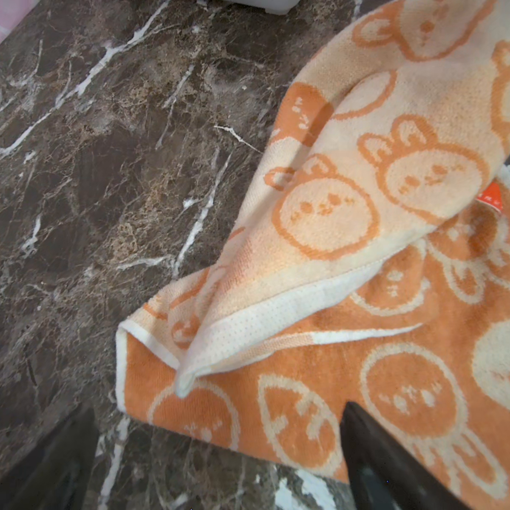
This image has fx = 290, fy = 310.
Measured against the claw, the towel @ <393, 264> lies right.
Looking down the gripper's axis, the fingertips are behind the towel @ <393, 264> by 0.07 m.
